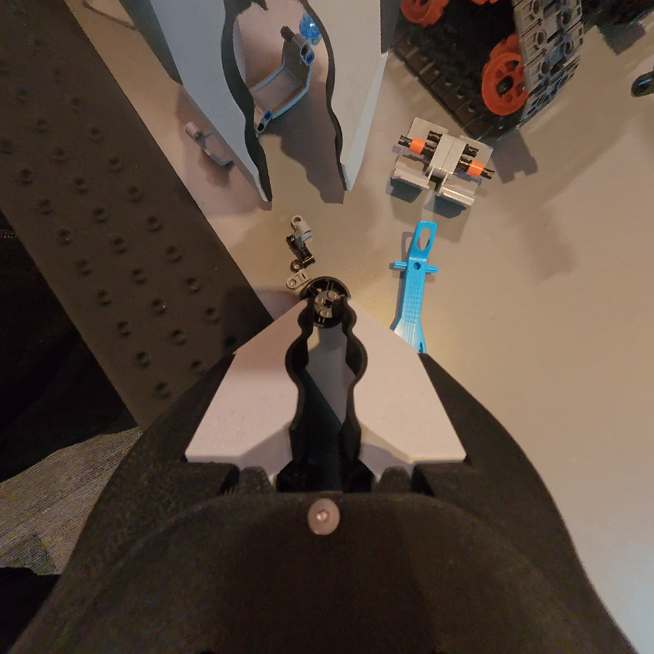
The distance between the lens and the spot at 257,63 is 186mm.
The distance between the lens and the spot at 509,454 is 64mm.
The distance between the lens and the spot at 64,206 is 162mm.
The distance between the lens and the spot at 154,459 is 62mm.
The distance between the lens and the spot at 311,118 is 185mm.
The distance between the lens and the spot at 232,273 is 170mm.
